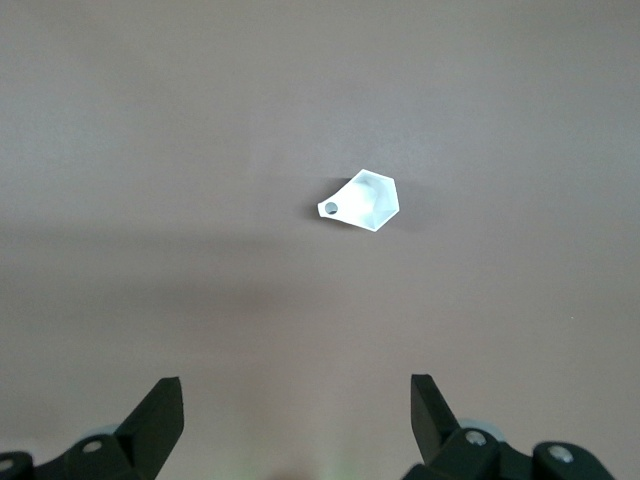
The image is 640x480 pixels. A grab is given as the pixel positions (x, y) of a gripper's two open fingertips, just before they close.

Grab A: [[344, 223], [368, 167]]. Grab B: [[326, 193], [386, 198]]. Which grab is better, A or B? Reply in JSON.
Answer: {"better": "A", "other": "finger_hits_object"}

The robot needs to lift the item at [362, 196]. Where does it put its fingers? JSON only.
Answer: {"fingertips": [[350, 225], [368, 167]]}

